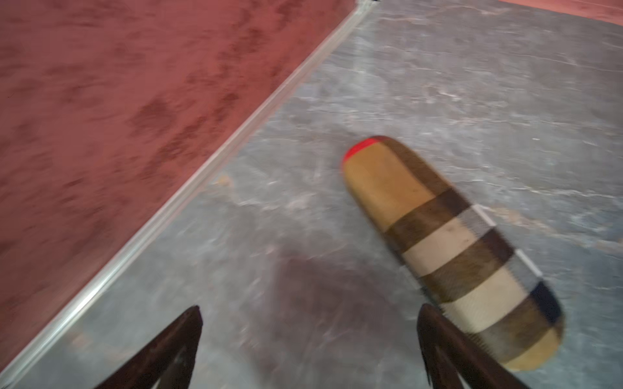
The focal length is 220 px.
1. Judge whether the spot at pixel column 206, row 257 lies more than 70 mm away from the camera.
yes
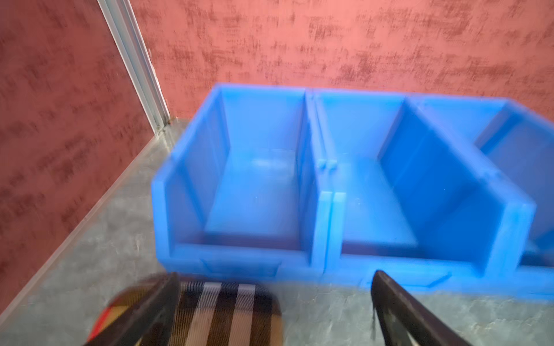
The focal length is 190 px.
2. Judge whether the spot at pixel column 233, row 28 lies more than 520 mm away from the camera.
no
